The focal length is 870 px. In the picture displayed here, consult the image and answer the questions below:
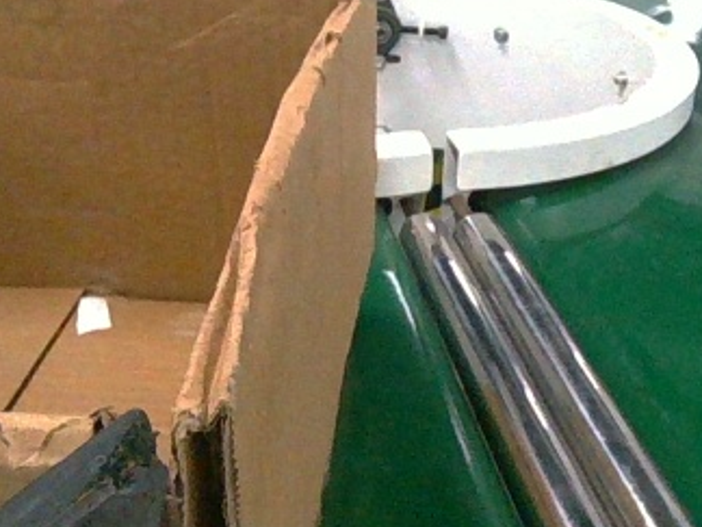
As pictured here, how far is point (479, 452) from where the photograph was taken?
1.398 ft

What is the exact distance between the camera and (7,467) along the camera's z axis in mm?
146

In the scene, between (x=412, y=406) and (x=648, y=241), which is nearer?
(x=412, y=406)

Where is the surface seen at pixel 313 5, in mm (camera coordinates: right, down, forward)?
(-17, -122, 411)

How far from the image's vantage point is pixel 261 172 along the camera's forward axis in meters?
0.21

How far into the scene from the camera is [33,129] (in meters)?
0.46

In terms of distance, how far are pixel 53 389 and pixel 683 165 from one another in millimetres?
518

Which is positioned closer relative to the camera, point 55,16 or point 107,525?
point 107,525

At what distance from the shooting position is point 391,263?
22.75 inches

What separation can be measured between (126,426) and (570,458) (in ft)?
1.15

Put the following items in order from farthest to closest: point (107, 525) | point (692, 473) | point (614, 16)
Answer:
point (614, 16), point (692, 473), point (107, 525)

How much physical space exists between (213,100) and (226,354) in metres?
0.30

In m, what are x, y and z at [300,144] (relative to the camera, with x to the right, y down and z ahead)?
(-0.014, -0.033, 0.242)

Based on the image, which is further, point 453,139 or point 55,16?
point 453,139

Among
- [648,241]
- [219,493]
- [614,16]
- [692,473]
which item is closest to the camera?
[219,493]

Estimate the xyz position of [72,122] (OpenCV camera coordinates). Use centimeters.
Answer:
(-14.1, -7.2, 45.8)

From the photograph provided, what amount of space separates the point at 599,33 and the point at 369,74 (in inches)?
24.99

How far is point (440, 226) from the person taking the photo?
24.18 inches

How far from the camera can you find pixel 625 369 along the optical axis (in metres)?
0.47

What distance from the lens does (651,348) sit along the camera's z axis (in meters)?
0.49

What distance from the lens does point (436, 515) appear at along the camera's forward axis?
0.39m

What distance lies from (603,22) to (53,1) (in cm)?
68.4

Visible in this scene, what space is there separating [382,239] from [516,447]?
218 millimetres
